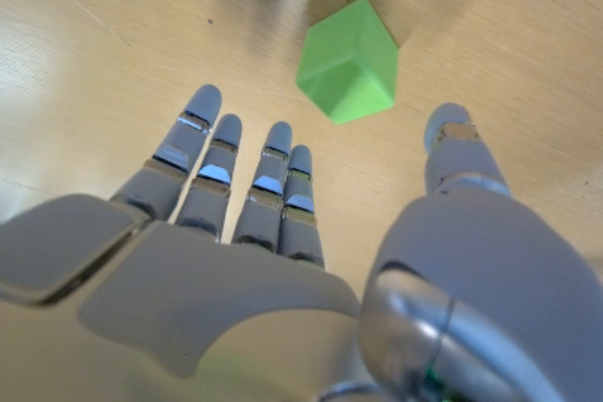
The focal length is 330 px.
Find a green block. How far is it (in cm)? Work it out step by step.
Position in the image: (348, 66)
Edges: (320, 22), (377, 112)
Apparent size = sqrt((377 - 320)^2 + (112 - 22)^2) = 107 px
True size ≈ 5.8 cm
Distance = focal length * true size / apparent size = 330 * 5.8 / 107 = 17.9 cm
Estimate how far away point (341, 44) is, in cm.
16.8
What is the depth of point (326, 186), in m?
0.388
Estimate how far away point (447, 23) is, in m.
0.181
